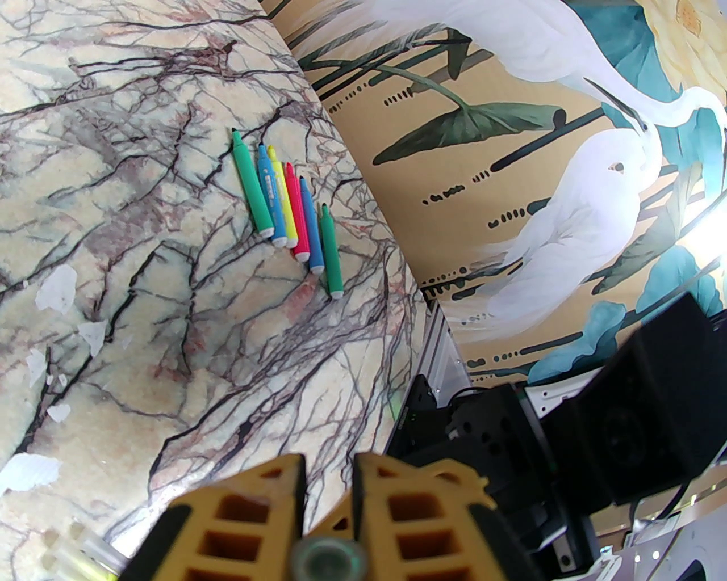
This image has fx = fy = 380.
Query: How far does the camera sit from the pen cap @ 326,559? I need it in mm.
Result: Somewhere near 52 mm.
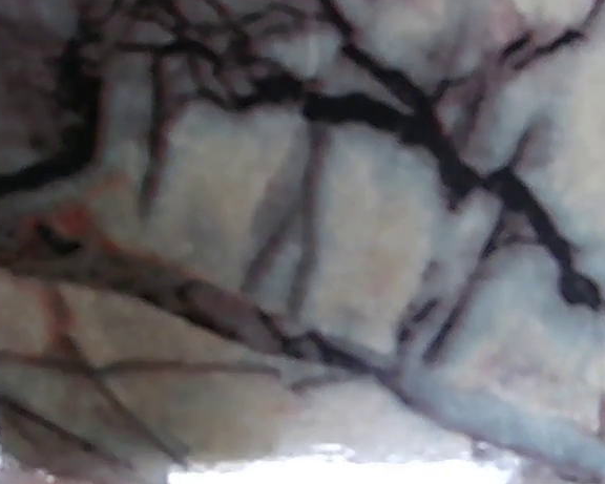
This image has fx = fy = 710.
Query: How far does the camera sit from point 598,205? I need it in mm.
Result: Somewhere near 113 mm.
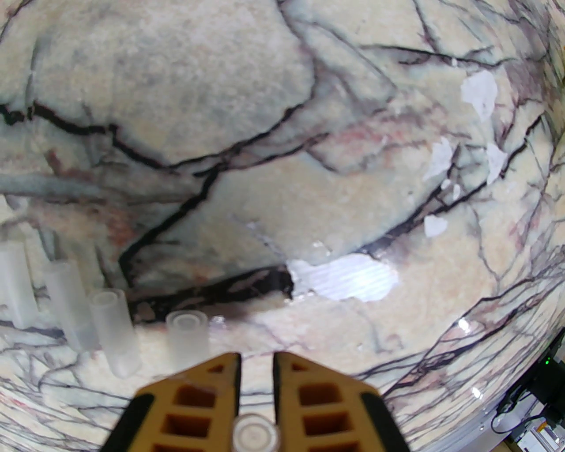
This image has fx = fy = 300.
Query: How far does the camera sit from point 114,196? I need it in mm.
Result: Somewhere near 93 mm.
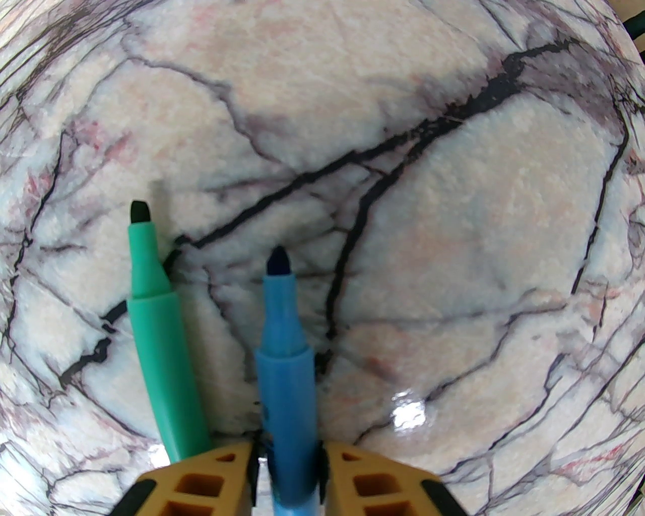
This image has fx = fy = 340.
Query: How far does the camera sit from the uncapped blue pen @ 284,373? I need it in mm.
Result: Somewhere near 78 mm.
